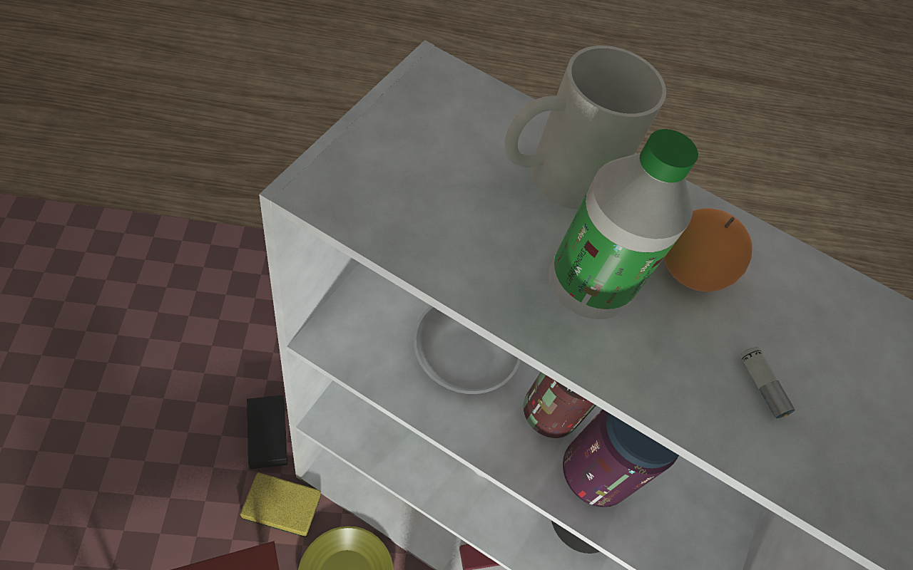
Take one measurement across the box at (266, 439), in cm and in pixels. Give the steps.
Physical size ≈ 11.8 cm
Edge pixels: (264, 397), (268, 466)
Size in the image = √((268 - 264)² + (466 - 397)²) = 69 px
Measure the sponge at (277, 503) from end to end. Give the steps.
Physical size ≈ 10.9 cm
Edge pixels: (247, 494), (314, 514)
Size in the image = √((314 - 247)² + (514 - 494)²) = 70 px
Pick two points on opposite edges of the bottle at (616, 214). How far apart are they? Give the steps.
Physical size ≈ 6.3 cm
Edge pixels: (586, 192), (667, 252)
Size in the image = √((667 - 586)² + (252 - 192)²) = 101 px
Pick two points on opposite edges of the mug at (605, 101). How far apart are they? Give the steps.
Physical size ≈ 12.2 cm
Edge pixels: (532, 178), (646, 60)
Size in the image = √((646 - 532)² + (178 - 60)²) = 164 px
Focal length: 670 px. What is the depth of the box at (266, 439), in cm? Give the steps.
Depth = focal length × physical size / size in the image = 670 × 11.8 / 69 = 114.6 cm
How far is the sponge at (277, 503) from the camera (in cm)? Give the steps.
Depth = focal length × physical size / size in the image = 670 × 10.9 / 70 = 104.3 cm
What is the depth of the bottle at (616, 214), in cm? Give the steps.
Depth = focal length × physical size / size in the image = 670 × 6.3 / 101 = 41.8 cm
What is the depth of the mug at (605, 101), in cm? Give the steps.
Depth = focal length × physical size / size in the image = 670 × 12.2 / 164 = 49.8 cm
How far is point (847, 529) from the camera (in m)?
0.436
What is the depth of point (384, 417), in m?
0.928
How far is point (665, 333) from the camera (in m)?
0.494
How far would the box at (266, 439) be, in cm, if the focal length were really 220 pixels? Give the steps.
Depth = focal length × physical size / size in the image = 220 × 11.8 / 69 = 37.6 cm
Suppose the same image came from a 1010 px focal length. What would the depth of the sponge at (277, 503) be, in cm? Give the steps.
Depth = focal length × physical size / size in the image = 1010 × 10.9 / 70 = 157.3 cm
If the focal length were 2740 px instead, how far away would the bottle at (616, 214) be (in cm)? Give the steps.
Depth = focal length × physical size / size in the image = 2740 × 6.3 / 101 = 170.9 cm
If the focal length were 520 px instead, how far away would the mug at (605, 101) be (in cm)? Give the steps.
Depth = focal length × physical size / size in the image = 520 × 12.2 / 164 = 38.7 cm
